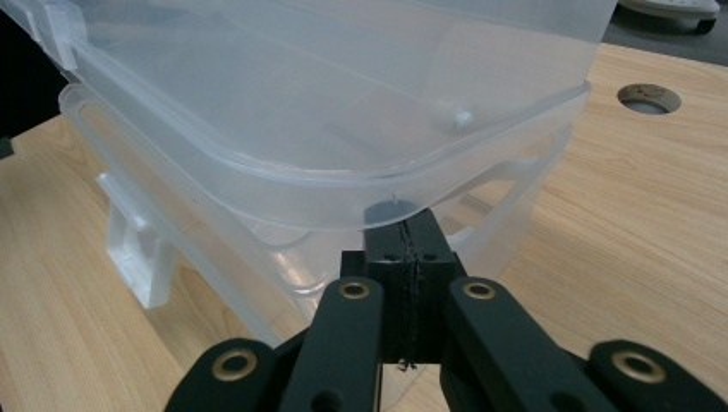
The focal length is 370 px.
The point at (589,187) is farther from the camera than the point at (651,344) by 7.8 centimetres.
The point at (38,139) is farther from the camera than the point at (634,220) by 18.1 centimetres.
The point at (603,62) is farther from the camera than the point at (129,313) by 12.9 centimetres.
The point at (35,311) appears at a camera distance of 27.5 centimetres.
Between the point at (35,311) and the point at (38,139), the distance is 27.1 centimetres.
